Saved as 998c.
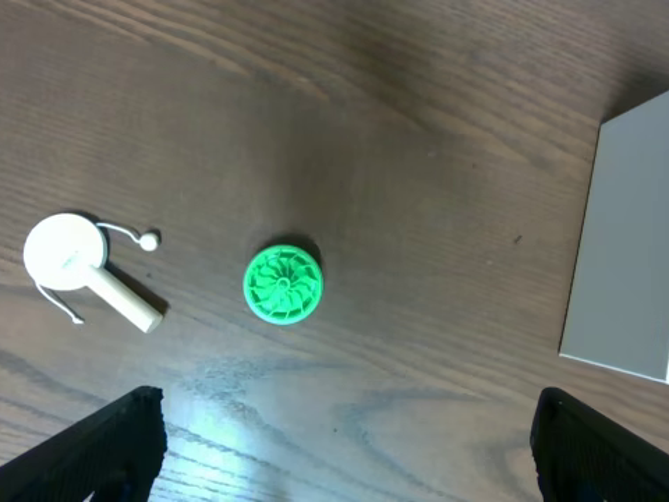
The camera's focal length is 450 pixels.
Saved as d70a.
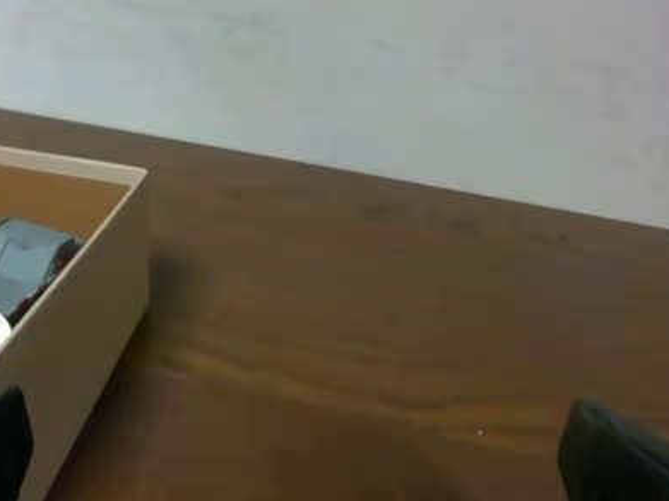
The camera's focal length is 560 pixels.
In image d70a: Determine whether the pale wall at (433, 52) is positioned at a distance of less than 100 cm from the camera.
yes
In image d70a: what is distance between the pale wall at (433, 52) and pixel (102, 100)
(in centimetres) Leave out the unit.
36.1
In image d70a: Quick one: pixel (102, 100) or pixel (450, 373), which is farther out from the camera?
pixel (102, 100)
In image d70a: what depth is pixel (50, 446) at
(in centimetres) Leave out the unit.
24.1
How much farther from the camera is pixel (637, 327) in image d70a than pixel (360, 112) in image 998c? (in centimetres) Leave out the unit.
11.6
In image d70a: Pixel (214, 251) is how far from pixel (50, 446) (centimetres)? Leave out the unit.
22.0
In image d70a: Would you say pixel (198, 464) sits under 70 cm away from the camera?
yes
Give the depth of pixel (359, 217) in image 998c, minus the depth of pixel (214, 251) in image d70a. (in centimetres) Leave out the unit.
-10.9
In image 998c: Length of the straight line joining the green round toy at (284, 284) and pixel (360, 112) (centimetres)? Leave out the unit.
14.0
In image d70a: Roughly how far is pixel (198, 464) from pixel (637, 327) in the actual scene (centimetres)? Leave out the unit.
35.3
